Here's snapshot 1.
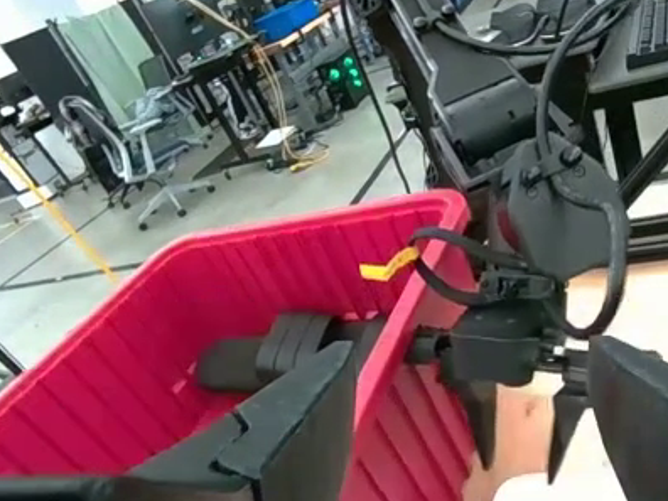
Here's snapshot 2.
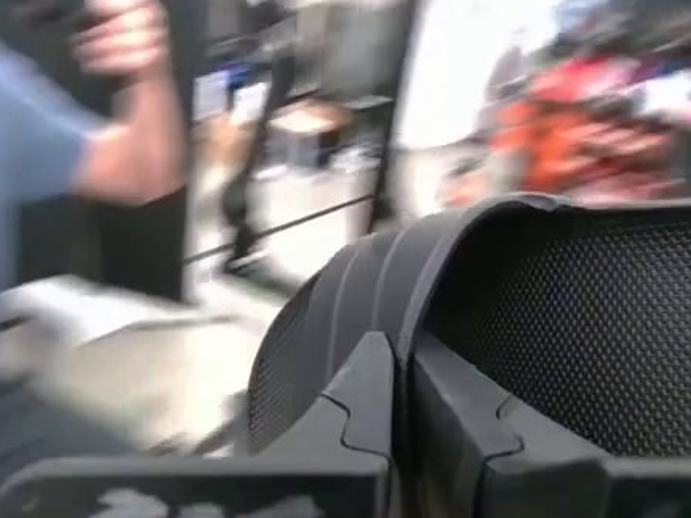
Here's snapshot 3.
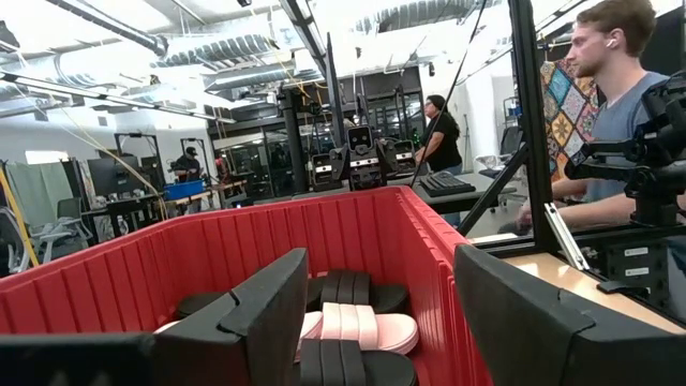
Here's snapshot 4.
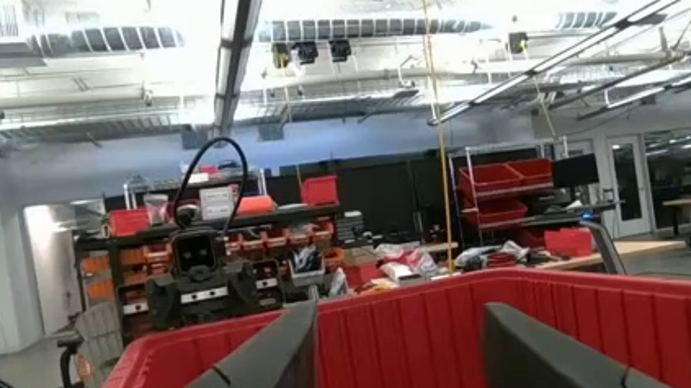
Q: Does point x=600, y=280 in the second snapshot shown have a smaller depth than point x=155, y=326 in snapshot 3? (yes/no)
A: yes
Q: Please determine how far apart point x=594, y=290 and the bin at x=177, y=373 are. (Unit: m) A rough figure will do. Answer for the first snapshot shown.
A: 0.55
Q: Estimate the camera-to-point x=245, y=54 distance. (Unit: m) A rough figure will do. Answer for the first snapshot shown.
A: 4.60
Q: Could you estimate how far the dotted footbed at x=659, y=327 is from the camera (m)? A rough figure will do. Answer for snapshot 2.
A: 0.13
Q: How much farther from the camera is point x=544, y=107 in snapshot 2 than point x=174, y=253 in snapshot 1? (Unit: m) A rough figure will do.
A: 1.63
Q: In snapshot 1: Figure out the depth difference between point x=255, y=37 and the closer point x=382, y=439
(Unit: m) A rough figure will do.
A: 4.23
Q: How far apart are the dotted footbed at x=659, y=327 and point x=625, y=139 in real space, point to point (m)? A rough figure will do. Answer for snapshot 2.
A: 2.38
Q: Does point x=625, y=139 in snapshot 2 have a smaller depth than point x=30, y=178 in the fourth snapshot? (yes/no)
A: yes
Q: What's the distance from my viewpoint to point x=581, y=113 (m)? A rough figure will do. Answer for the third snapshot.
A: 3.58
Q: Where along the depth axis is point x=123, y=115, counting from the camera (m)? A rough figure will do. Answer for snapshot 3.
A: 5.46
